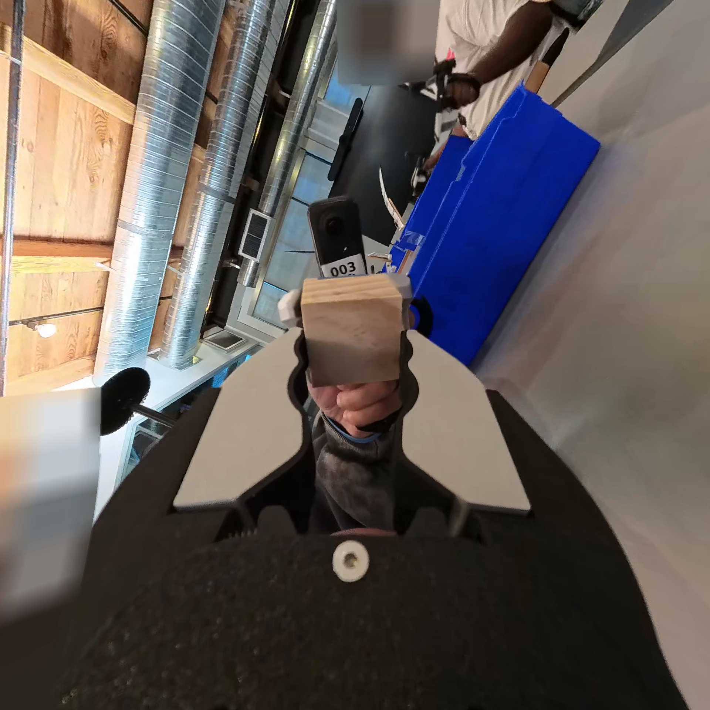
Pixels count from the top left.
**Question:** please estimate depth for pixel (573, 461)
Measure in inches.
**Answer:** Pixel (573, 461) sits about 6.9 inches away.

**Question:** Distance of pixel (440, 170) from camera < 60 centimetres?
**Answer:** nope

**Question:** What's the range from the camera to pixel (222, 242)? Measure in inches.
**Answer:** I'd say 139.1 inches.

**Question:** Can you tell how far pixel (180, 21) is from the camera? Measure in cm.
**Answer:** Around 207.0 centimetres.

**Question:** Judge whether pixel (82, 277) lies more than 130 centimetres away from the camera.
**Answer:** yep

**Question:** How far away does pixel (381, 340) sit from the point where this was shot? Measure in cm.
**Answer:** Looks like 12.3 centimetres.

